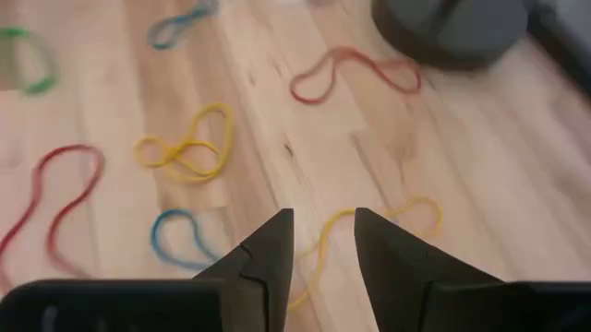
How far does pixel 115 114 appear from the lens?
23.8 cm

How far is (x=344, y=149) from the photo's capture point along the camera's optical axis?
0.803ft

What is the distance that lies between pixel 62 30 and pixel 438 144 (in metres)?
0.35

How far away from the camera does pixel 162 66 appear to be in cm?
26.2

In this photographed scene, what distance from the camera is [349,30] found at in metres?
0.30

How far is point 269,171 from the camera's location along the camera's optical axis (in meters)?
0.23

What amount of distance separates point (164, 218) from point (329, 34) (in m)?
0.23

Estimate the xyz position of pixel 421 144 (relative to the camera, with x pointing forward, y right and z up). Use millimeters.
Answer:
(254, 106, 20)

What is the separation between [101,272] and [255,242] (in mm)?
168

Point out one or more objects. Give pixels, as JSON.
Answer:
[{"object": "yellow band", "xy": [412, 214]}]

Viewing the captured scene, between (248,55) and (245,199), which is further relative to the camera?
(248,55)

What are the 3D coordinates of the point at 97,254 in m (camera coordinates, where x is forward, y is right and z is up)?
(0.194, -0.130, -0.057)

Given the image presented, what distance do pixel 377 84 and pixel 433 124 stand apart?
0.06 m

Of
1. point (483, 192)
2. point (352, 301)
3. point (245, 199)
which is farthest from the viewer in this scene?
point (483, 192)

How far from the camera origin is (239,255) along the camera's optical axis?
2.72 inches

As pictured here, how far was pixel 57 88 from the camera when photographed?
0.798ft

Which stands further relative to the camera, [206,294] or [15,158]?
[15,158]

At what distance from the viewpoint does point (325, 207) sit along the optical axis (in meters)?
0.22
